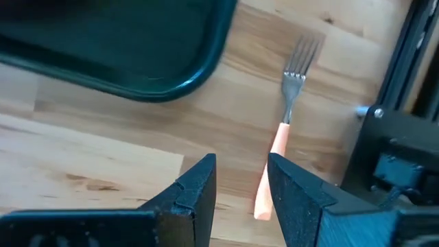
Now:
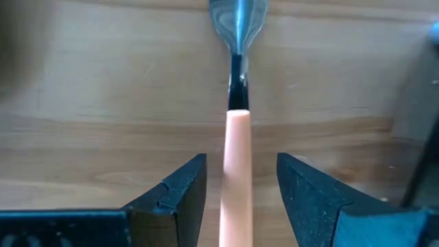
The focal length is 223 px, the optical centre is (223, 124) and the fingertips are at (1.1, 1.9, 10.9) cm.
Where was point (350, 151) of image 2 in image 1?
[324, 155]
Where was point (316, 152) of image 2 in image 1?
[310, 152]
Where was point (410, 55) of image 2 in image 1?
[348, 118]
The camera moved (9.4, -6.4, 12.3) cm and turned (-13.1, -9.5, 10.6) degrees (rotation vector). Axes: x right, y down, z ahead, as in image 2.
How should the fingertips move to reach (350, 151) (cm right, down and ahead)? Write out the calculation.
Same point in image 1: (324, 155)
Lens distortion: small
Corrected for the turn = (324, 155) rotated by (13.1, 9.5, -10.6) degrees = (373, 80)
Disparity in y = 80 - 151 = -71 px
Pixels from centre = 80 - 124 = -44 px
Depth = (focal length × move down - pixels from centre × move ahead) / disparity = (223 × (-6.4) - (-44) × 12.3) / (-71) = (-1427.2 - (-541.2)) / (-71) = -886 / (-71) = 12.5 cm
Right of the camera = (x - centre x) × depth / focal length = (350 - 223) × 12.5 / 223 = 7.1 cm
Down from the camera = (y - centre y) × depth / focal length = (151 - 124) × 12.5 / 223 = 1.5 cm
From the fingertips = (right, down, depth) - fingertips = (7.1, 1.5, 12.5) - (1.1, 1.9, 10.9) = (6.0, -0.4, 1.6) cm
Is that point where the fingertips would close? no
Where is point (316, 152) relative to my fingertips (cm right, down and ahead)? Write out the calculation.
Same point in image 1: (310, 152)
Lens distortion: small
Corrected for the turn = (310, 152) rotated by (13.1, 9.5, -10.6) degrees = (356, 79)
Disparity in y = 79 - 152 = -73 px
Pixels from centre = 79 - 124 = -45 px
Depth = (focal length × move down - pixels from centre × move ahead) / disparity = (223 × (-6.4) - (-45) × 12.3) / (-73) = (-1427.2 - (-553.5)) / (-73) = -873.7 / (-73) = 12.0 cm
Right of the camera = (x - centre x) × depth / focal length = (316 - 223) × 12.0 / 223 = 5.0 cm
Down from the camera = (y - centre y) × depth / focal length = (152 - 124) × 12.0 / 223 = 1.5 cm
From the fingertips = (right, down, depth) - fingertips = (5.0, 1.5, 12.0) - (1.1, 1.9, 10.9) = (3.9, -0.4, 1.1) cm
Is that point where the fingertips would close? maybe
